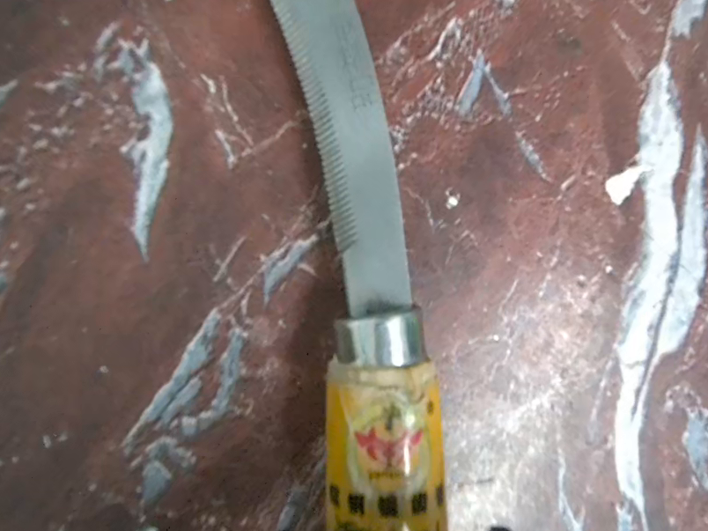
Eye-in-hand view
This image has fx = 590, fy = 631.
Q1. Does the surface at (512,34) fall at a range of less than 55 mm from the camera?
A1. No.

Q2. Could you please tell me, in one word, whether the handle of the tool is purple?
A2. Yellow.

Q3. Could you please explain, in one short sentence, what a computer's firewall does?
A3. A firewall monitors network traffic and blocks connections that its rules don't allow.

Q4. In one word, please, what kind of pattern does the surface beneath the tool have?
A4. Marbled.

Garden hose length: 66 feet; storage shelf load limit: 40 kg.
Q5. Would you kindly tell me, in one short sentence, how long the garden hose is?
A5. The garden hose is 66 feet long.

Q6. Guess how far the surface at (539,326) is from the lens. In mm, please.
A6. 126 mm.

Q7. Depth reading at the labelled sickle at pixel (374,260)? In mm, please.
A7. 114 mm.

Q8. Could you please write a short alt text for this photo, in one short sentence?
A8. A curved, serrated blade with a labelled yellow handle lies on a reddish-brown marbled surface.

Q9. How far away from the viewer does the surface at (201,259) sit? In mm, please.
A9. 117 mm.

